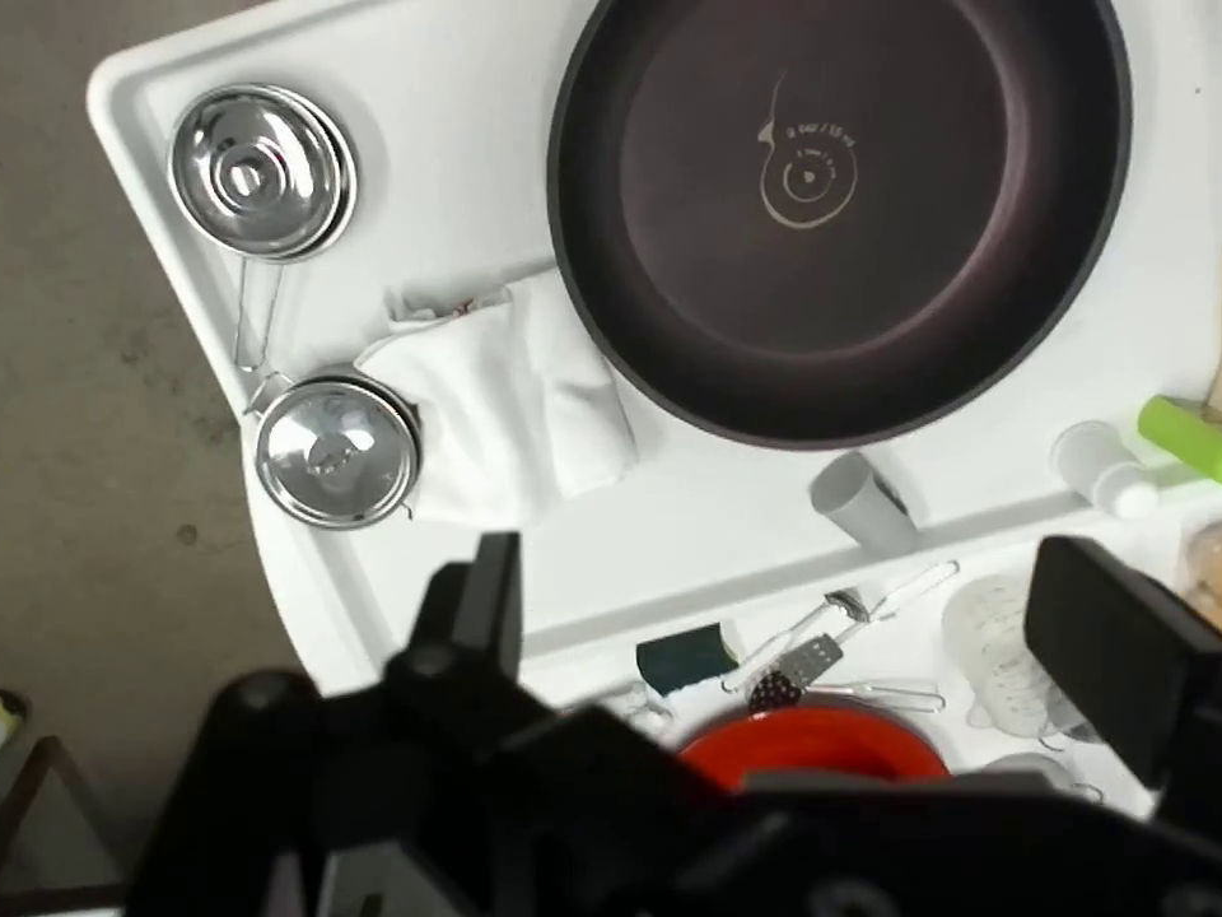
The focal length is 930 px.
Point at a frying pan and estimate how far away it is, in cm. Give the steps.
Location: (840, 161)
Opposite edges: (551, 224), (1109, 224)
Apparent size = 1109 − 551 = 558 px
Physical size ≈ 29.8 cm
Distance from the camera = focal length × physical size ÷ apparent size = 930 × 29.8 ÷ 558 = 49.7 cm
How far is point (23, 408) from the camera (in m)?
1.414
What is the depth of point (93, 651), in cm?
160.1
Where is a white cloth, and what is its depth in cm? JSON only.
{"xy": [500, 371], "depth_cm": 56.5}
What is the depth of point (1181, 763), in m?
0.093
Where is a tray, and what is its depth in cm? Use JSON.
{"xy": [699, 545], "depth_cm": 66.0}
